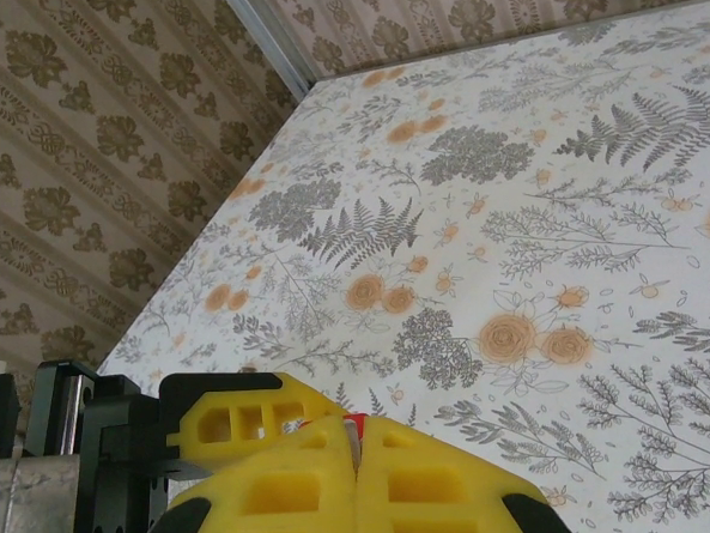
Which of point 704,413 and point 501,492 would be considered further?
point 704,413

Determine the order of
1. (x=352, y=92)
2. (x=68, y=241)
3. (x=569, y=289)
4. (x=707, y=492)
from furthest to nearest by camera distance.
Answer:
(x=352, y=92), (x=68, y=241), (x=569, y=289), (x=707, y=492)

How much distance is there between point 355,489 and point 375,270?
39.3 cm

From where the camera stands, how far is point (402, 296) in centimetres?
41.9

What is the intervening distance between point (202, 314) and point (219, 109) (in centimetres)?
39.1

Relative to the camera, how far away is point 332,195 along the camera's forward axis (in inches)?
22.69

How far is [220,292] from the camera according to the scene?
0.574 meters

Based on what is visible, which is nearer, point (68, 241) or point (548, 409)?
point (548, 409)

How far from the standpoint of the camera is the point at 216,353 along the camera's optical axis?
1.659ft

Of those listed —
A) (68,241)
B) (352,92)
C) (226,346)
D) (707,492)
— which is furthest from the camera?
(352,92)

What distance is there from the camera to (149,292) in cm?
73.5

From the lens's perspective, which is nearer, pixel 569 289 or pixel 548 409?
pixel 548 409

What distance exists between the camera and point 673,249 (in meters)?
0.319

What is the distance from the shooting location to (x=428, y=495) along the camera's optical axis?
72mm

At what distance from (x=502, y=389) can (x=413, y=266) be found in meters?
0.149

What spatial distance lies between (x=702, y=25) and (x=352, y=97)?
1.416 feet

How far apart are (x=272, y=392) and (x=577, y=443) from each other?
21.2 centimetres

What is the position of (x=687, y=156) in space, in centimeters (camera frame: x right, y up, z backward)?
(25.5, 8.4, -35.7)

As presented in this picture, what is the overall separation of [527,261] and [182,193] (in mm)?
578

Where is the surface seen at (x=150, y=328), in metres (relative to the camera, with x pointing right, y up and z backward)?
(-0.269, -0.082, -0.609)

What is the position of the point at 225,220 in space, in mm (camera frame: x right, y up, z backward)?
(-190, 67, -683)

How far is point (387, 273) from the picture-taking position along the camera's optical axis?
447 millimetres

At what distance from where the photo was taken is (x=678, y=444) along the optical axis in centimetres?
25.4
